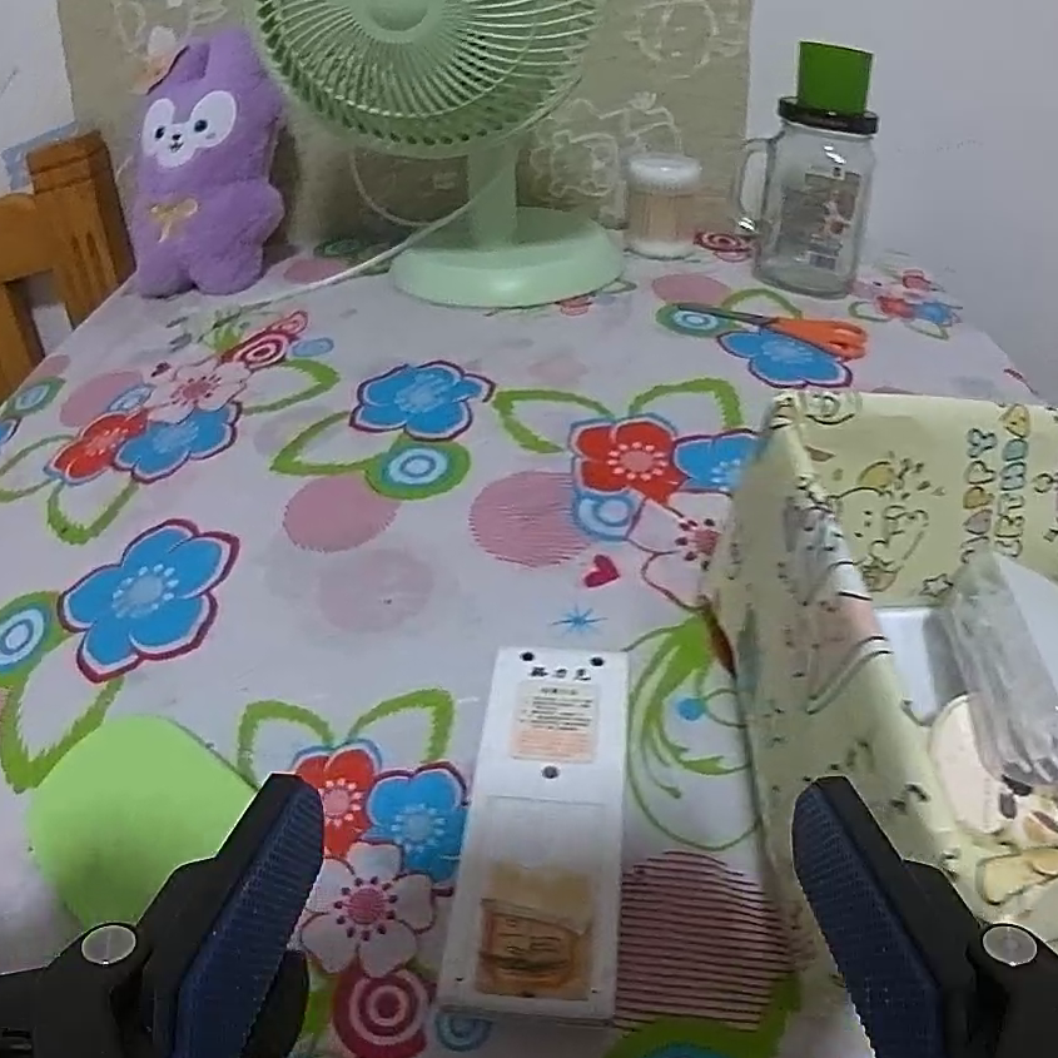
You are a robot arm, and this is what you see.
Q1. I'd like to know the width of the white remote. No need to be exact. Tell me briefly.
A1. 4 cm wide.

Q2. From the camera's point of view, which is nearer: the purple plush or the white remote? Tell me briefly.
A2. Should be the white remote.

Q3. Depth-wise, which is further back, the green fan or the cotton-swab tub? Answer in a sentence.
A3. I'd go with the cotton-swab tub.

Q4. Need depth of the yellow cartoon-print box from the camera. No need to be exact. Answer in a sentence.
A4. I'd estimate 17 cm.

